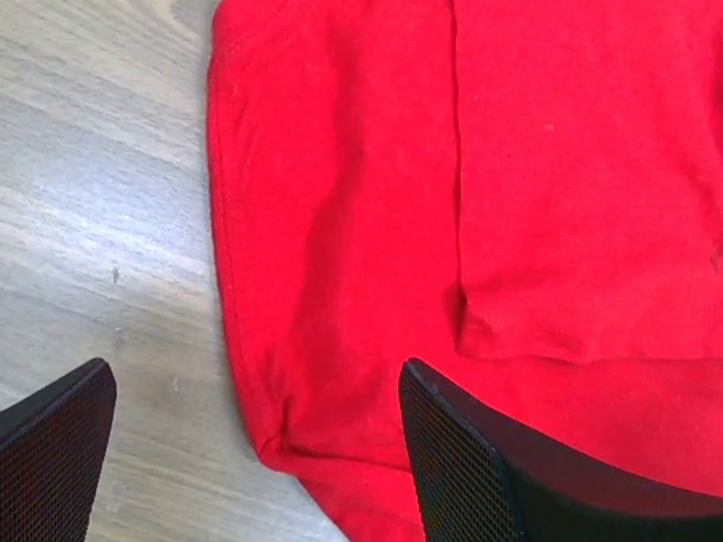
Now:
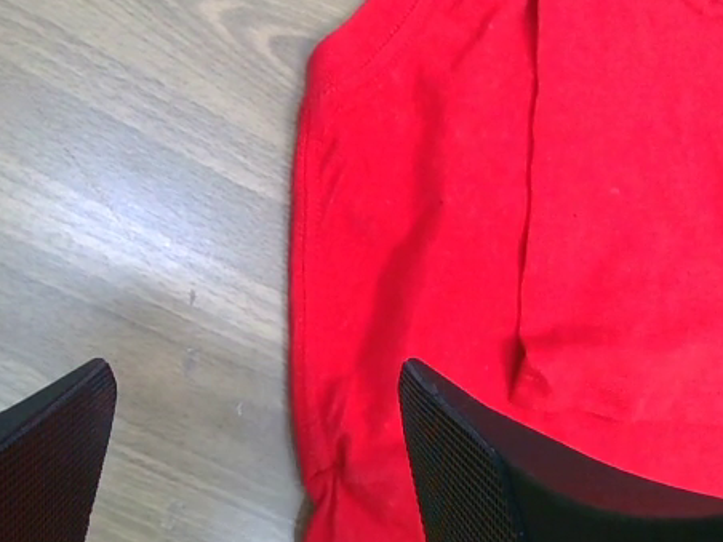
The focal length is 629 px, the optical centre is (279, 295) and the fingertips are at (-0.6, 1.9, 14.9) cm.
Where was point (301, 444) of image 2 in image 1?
[246, 415]
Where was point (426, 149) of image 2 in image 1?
[343, 101]
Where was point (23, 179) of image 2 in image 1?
out of view
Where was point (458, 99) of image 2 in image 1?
[372, 46]
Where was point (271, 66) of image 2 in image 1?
[175, 32]
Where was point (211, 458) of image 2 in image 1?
[151, 436]
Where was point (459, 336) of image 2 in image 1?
[397, 290]
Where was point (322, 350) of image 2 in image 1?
[256, 317]
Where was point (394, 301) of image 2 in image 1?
[325, 260]
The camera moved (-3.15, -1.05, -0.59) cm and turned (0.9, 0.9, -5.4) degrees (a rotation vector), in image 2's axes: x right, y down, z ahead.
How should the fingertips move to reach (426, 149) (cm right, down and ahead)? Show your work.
In image 1: (343, 101)
Lens distortion: small
With the camera's turn undone = (343, 101) rotated by (-0.9, -0.9, 5.4) degrees = (350, 118)
Shift in x = 350 - 426 = -76 px
Pixels from centre = 350 - 279 = 71 px
Depth = (focal length * move right - pixels from centre * move ahead) / shift = (629 * (-3.15) - 71 * (-0.59)) / (-76) = (-1981.35 - (-41.89)) / (-76) = -1939.46 / (-76) = 25.5 cm
Right of the camera = (x - centre x) * depth / focal length = (426 - 279) * 25.5 / 629 = 6.0 cm
Down from the camera = (y - centre y) * depth / focal length = (149 - 295) * 25.5 / 629 = -5.9 cm
From the fingertips = (right, down, depth) - fingertips = (6.0, -5.9, 25.5) - (-0.6, 1.9, 14.9) = (6.6, -7.8, 10.6) cm
Between the fingers? no
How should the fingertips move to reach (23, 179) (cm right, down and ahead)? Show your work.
In image 1: out of view, so can't triangulate
Estimated depth ~ 23.0 cm
Right of the camera = (x - centre x) * depth / focal length = (23 - 279) * 23.0 / 629 = -9.4 cm
Down from the camera = (y - centre y) * depth / focal length = (179 - 295) * 23.0 / 629 = -4.2 cm
From the fingertips = (right, down, depth) - fingertips = (-9.4, -4.2, 23.0) - (-0.6, 1.9, 14.9) = (-8.8, -6.1, 8.1) cm
Between the fingers? no
